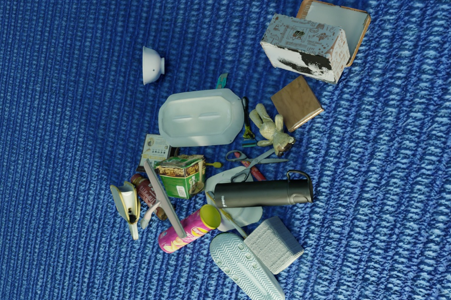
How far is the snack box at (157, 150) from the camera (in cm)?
130.4
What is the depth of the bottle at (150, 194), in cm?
133.1
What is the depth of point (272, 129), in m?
1.070
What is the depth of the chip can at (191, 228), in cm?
121.8
